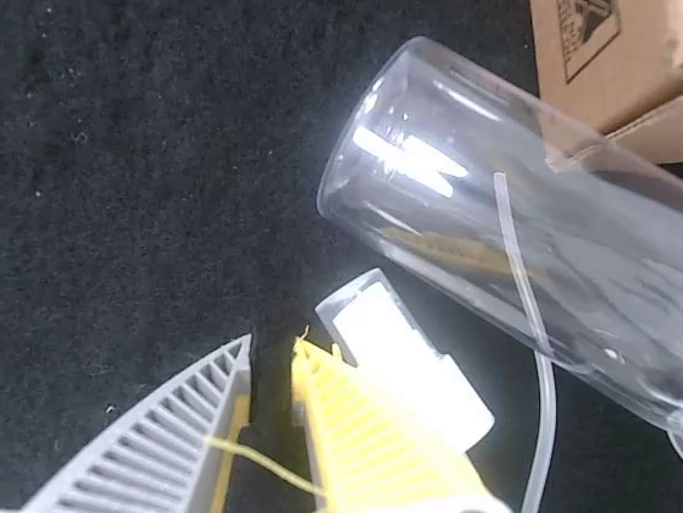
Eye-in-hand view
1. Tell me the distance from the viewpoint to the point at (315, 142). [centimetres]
14.5cm
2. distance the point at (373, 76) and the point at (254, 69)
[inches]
1.2in
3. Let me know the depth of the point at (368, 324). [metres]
0.140m
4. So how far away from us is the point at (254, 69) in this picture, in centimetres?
14.7cm
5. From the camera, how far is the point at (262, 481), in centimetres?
13.7cm
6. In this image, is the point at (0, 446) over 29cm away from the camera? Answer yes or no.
no
